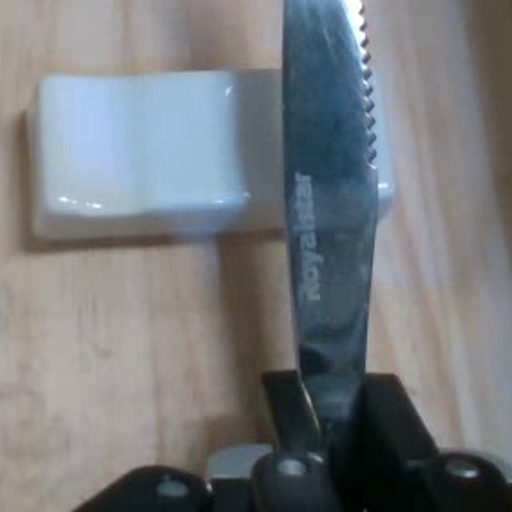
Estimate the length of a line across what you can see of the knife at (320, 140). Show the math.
Real size ≈ 1.5 cm
Edge pixels: (285, 141), (373, 139)
Apparent size = √((373 − 285)² + (141 − 139)²) = 88 px
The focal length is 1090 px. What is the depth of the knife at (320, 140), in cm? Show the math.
Distance from the camera = focal length × real size ÷ apparent size = 1090 × 1.5 ÷ 88 = 18.6 cm
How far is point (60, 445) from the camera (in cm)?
21.7
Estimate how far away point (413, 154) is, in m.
0.24
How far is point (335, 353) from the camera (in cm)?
18.0
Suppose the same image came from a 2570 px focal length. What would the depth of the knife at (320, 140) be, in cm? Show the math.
Distance from the camera = focal length × real size ÷ apparent size = 2570 × 1.5 ÷ 88 = 43.8 cm
